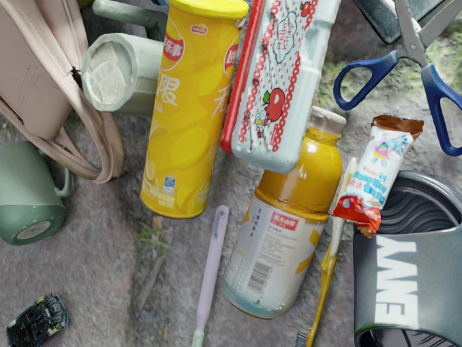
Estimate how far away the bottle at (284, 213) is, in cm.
55.3
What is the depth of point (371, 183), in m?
0.487
